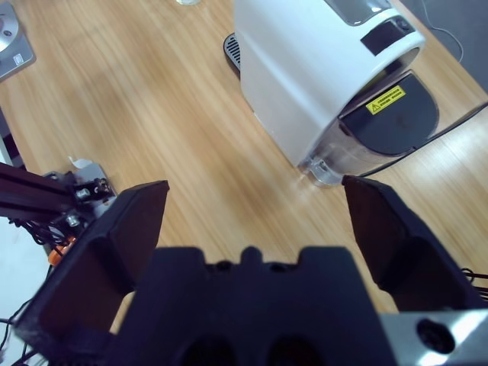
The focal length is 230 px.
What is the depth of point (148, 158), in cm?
38.1
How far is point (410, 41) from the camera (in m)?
0.183
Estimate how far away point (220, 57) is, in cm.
42.7
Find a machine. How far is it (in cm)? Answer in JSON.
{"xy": [324, 72], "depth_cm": 21.2}
